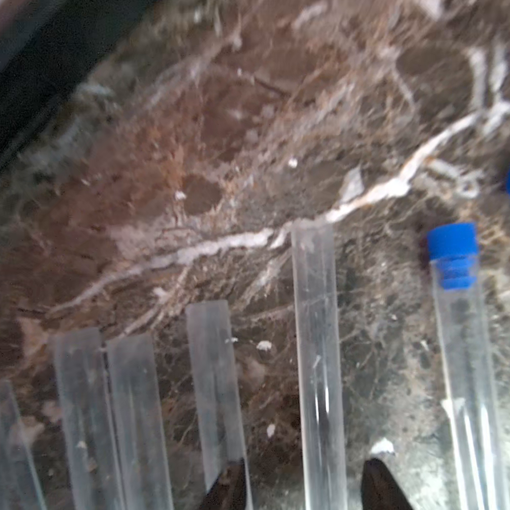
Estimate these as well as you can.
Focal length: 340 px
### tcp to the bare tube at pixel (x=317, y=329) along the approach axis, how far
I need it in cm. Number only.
4.3

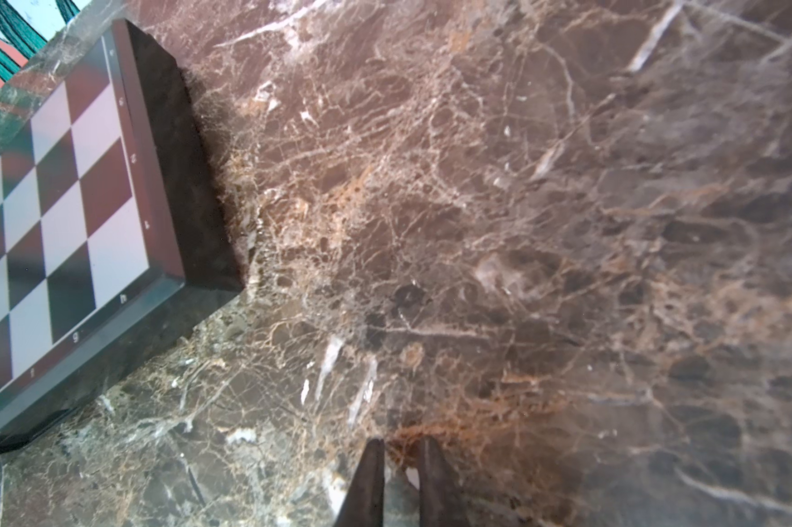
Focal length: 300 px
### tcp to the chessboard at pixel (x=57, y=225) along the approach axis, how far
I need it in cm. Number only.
7.5

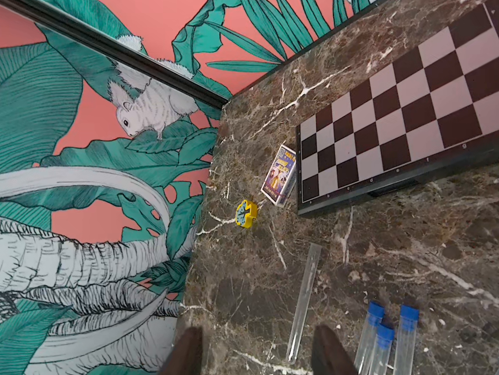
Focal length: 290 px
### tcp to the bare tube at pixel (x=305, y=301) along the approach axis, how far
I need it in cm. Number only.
21.7

